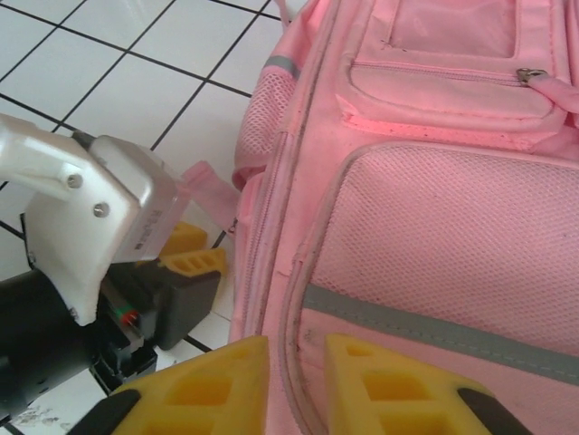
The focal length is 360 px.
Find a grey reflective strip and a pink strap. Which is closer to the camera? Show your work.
Grey reflective strip: at (276, 61), depth ≈ 25.0 cm
Pink strap: at (213, 195), depth ≈ 28.3 cm
Depths: 25.0 < 28.3
Answer: grey reflective strip
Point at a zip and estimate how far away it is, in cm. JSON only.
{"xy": [498, 79], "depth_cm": 17.5}
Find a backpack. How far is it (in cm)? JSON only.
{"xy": [403, 219], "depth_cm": 14.3}
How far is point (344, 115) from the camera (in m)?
0.192
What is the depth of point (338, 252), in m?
0.138
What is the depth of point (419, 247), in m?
0.137
